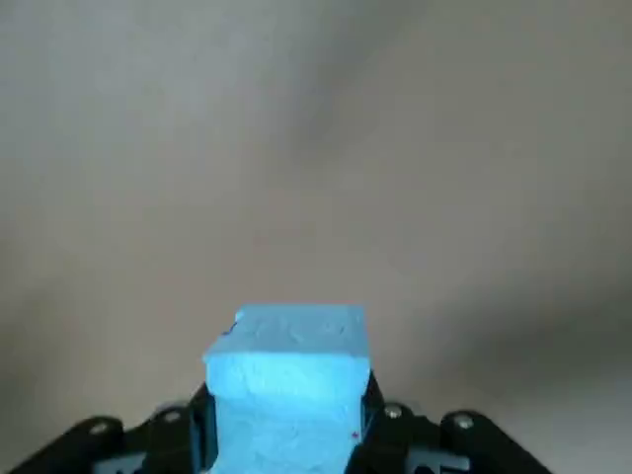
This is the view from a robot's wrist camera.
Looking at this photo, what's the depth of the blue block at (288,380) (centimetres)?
Roughly 11.6 centimetres
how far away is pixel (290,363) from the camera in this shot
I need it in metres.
Roughly 0.116 metres
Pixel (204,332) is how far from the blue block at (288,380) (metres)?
Roughly 0.281 metres
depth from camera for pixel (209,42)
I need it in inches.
Roughly 12.0 inches
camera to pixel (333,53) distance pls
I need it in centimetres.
Roughly 28.5 centimetres
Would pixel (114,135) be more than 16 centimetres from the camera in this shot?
Yes
